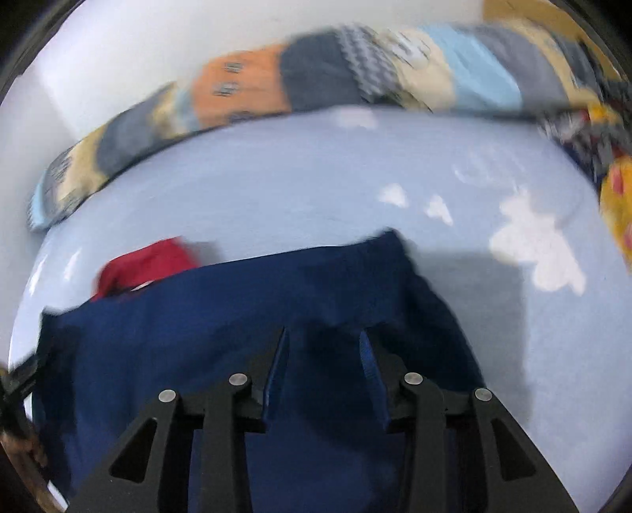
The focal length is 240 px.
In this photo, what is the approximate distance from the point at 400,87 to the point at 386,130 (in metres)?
0.088

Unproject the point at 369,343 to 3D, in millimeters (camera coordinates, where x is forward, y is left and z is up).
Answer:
(99, -21, -31)

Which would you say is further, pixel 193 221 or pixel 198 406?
pixel 193 221

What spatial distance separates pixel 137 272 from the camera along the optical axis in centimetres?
19.4

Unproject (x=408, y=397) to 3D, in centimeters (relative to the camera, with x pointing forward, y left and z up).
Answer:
(6.9, -2.9, -4.3)

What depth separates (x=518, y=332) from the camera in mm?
130

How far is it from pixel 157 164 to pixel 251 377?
47.4 centimetres

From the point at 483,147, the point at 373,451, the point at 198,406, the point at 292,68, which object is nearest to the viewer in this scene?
the point at 198,406

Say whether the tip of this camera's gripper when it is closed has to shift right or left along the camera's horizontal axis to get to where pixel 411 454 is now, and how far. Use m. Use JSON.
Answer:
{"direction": "right", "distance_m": 0.022}

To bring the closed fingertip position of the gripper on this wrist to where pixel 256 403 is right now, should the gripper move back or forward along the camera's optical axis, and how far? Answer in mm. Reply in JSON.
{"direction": "back", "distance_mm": 61}

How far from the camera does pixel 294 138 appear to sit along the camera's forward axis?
304mm

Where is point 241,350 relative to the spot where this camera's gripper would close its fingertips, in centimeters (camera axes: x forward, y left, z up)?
(0.2, 4.7, -1.0)

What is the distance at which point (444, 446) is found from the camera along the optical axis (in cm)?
4.5

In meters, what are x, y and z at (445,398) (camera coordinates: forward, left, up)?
(0.067, -0.042, -0.044)

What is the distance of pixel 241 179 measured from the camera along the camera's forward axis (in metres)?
0.273

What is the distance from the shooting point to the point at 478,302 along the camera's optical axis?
0.490 ft

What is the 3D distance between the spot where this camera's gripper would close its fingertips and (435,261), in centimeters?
10.6

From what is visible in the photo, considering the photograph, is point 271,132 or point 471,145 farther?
point 271,132

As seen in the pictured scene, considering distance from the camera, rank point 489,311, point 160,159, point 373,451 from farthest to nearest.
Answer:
point 160,159 > point 489,311 > point 373,451

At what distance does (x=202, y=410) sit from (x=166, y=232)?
25.7 cm

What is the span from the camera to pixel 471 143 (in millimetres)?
246

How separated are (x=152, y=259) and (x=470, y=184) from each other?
330 mm

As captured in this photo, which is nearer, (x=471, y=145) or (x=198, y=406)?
(x=198, y=406)

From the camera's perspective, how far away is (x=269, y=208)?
0.235 metres

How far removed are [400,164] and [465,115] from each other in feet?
0.697

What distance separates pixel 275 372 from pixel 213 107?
1.380 feet

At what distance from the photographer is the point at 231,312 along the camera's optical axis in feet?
0.461
